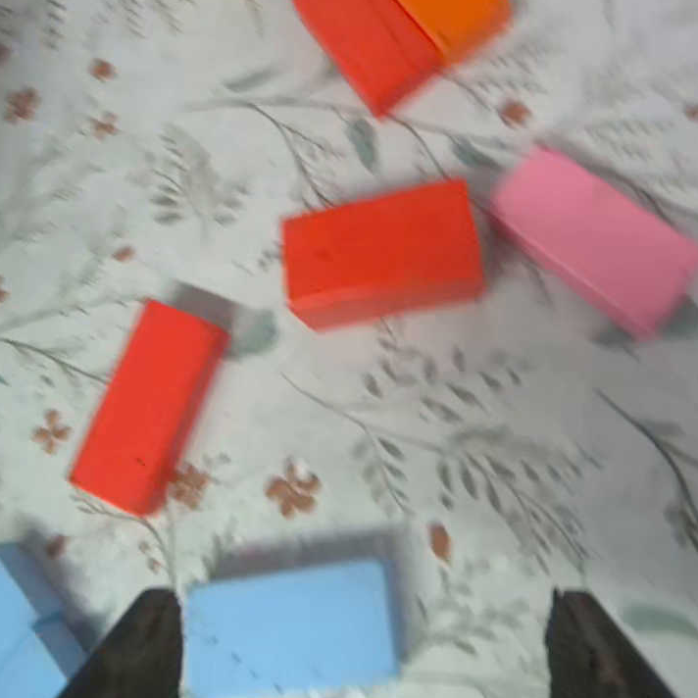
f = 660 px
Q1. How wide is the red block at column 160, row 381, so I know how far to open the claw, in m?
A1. Looks like 0.031 m.

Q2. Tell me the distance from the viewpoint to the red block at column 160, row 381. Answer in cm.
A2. The red block at column 160, row 381 sits about 21.5 cm away.

